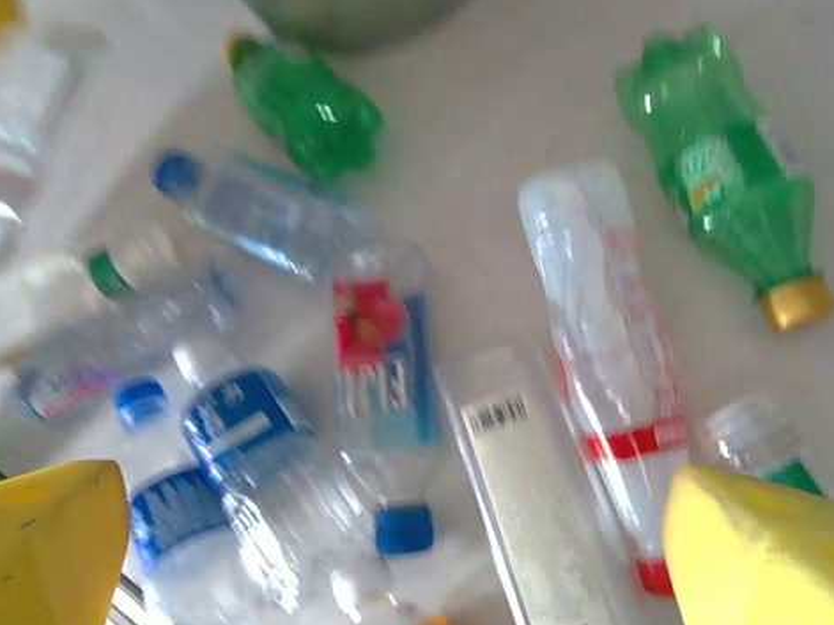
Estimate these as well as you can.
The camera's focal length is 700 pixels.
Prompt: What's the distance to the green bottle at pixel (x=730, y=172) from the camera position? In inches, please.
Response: 12.6 in

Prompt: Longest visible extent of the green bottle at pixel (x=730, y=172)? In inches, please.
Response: 6.4 in

